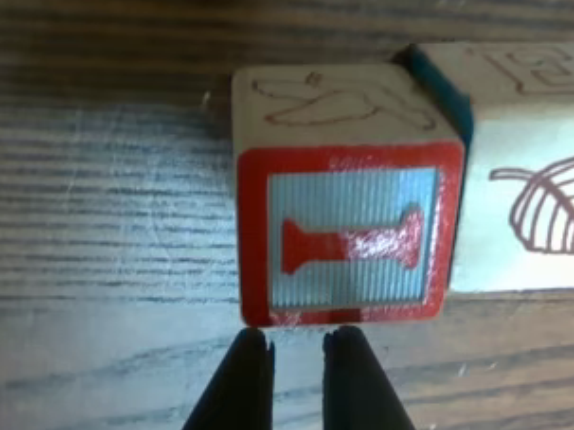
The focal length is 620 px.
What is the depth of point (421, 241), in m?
0.084
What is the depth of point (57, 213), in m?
0.112
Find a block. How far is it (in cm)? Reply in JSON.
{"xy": [349, 150], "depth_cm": 7.8}
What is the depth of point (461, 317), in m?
0.132
